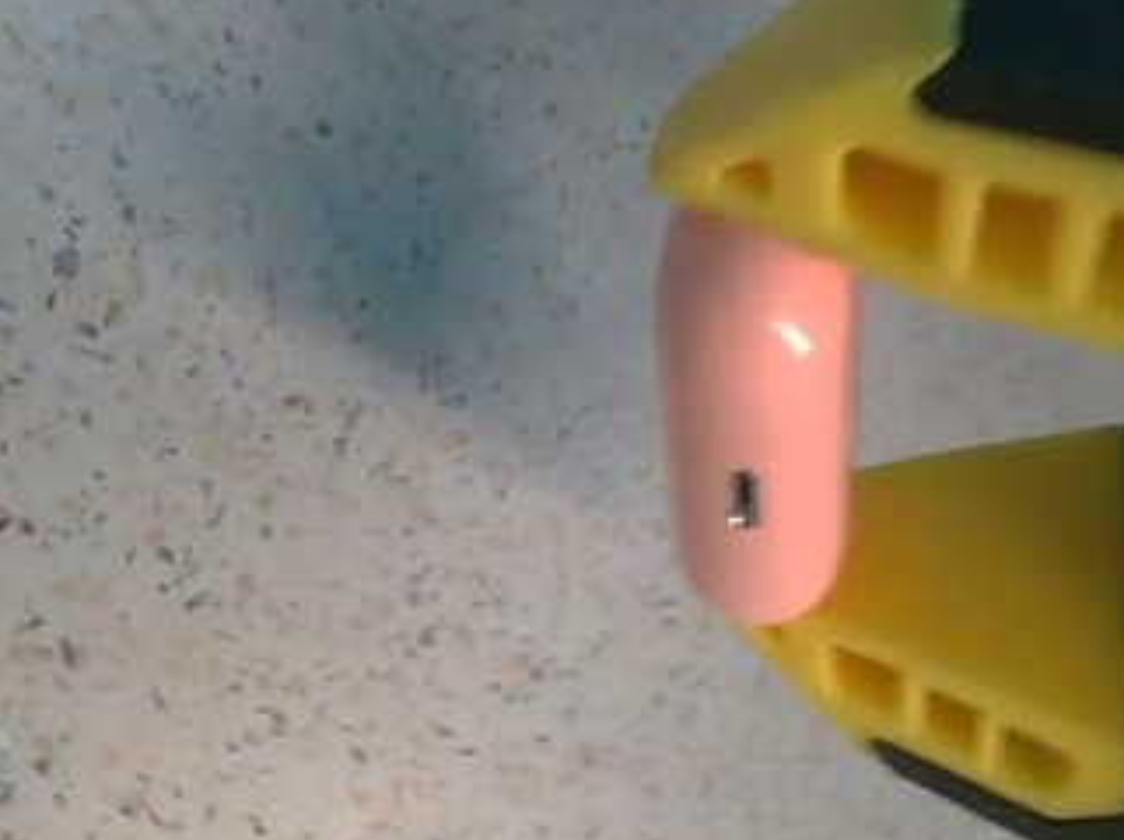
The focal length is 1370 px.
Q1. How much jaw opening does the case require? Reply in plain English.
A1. 2 cm, roughly.

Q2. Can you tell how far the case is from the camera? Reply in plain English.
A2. Roughly 15 cm.

